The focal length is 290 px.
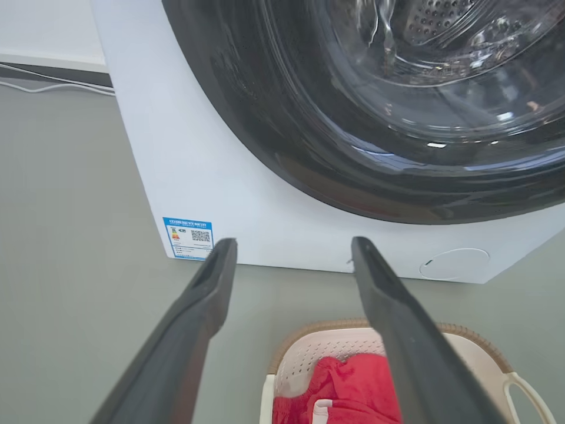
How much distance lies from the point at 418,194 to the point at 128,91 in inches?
11.37

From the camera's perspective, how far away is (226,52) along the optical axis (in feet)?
0.645

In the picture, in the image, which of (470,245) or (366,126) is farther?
(470,245)

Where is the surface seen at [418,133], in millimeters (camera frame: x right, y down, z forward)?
(129, -74, 262)

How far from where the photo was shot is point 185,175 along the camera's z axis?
321 millimetres

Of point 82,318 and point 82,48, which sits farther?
point 82,48

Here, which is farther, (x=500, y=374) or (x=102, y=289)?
(x=102, y=289)

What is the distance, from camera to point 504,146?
0.843 ft

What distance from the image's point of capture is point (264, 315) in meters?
0.440

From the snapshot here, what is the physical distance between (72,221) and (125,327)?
25.5cm

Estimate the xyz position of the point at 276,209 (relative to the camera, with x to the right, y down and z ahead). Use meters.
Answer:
(-0.007, -0.002, 0.358)

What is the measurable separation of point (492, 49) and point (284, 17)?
0.193 meters

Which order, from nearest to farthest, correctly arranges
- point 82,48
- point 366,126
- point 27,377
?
point 366,126, point 27,377, point 82,48

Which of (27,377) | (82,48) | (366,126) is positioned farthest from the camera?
(82,48)

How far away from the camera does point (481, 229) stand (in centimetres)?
37.8

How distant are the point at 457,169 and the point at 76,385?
0.517m

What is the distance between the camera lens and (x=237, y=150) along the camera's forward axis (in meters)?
0.289

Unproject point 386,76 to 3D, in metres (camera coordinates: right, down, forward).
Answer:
(0.090, -0.118, 0.240)

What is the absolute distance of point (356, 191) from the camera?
291mm

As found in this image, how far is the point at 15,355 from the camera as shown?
1.293 feet

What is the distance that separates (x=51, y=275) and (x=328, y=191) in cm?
47.8

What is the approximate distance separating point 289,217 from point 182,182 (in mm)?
134

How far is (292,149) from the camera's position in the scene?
0.847 ft
